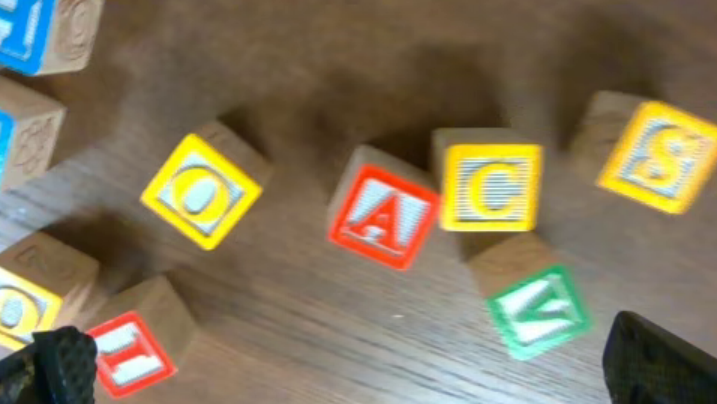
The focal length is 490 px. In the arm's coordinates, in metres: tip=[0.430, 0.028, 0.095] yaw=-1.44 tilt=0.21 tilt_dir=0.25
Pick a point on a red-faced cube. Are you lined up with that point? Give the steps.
Red-faced cube: at (383, 209)
Where the gripper would land: (338, 228)
Error right in the image: about 0.015 m
Error up in the image: about 0.007 m
Image right, in the arm's axes = (cos(yaw), sin(yaw)) = (cos(-1.44), sin(-1.44)) = (0.130, -0.991)
Image up, in the arm's axes = (-sin(yaw), cos(yaw)) = (0.991, 0.130)
Move = error right * image right + error up * image up = 0.015 * (0.130, -0.991) + 0.007 * (0.991, 0.130) = (0.009, -0.014) m
Goal = tip + move = (0.430, 0.028) + (0.009, -0.014) = (0.439, 0.014) m
Length of the move = sqrt(0.009^2 + (-0.014)^2) = 0.017 m
Lined up (within 0.02 m)? 0.017 < 0.02, so yes
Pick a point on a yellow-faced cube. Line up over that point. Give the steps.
Yellow-faced cube: at (486, 158)
Where the gripper would land: (338, 228)
Error right in the image: about 0.048 m
Error up in the image: about 0.025 m
Image right, in the arm's axes = (cos(yaw), sin(yaw)) = (cos(-1.44), sin(-1.44)) = (0.130, -0.991)
Image up, in the arm's axes = (-sin(yaw), cos(yaw)) = (0.991, 0.130)
Move = error right * image right + error up * image up = 0.048 * (0.130, -0.991) + 0.025 * (0.991, 0.130) = (0.031, -0.044) m
Goal = tip + move = (0.430, 0.028) + (0.031, -0.044) = (0.461, -0.016) m
Length of the move = sqrt(0.031^2 + (-0.044)^2) = 0.054 m
Lined up before the move (within 0.02 m)? 0.054 >= 0.02, so no
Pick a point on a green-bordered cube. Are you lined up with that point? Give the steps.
Green-bordered cube: at (539, 313)
Where the gripper would land: (338, 228)
Error right in the image: about 0.072 m
Error up in the image: about -0.031 m
Image right, in the arm's axes = (cos(yaw), sin(yaw)) = (cos(-1.44), sin(-1.44)) = (0.130, -0.991)
Image up, in the arm's axes = (-sin(yaw), cos(yaw)) = (0.991, 0.130)
Move = error right * image right + error up * image up = 0.072 * (0.130, -0.991) + (-0.031) * (0.991, 0.130) = (-0.021, -0.075) m
Goal = tip + move = (0.430, 0.028) + (-0.021, -0.075) = (0.409, -0.047) m
Length of the move = sqrt((-0.021)^2 + (-0.075)^2) = 0.078 m
Lined up (within 0.02 m)? 0.078 >= 0.02, so no
